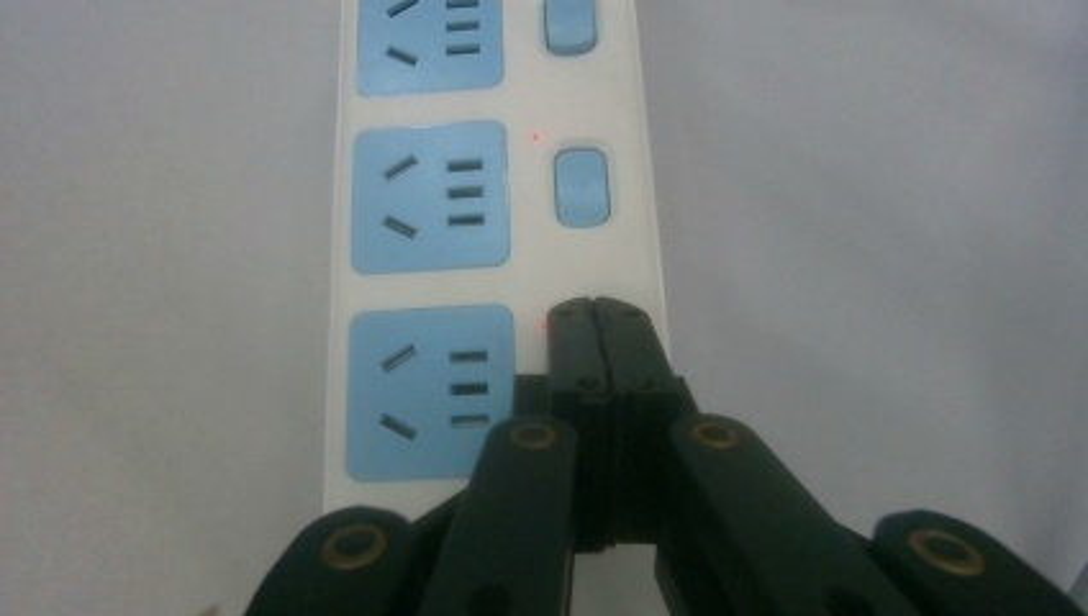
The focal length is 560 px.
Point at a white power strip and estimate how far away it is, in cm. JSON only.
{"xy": [493, 106], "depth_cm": 12.5}
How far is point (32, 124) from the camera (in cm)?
16.4
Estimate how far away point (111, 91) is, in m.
0.17
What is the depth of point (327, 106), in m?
0.16
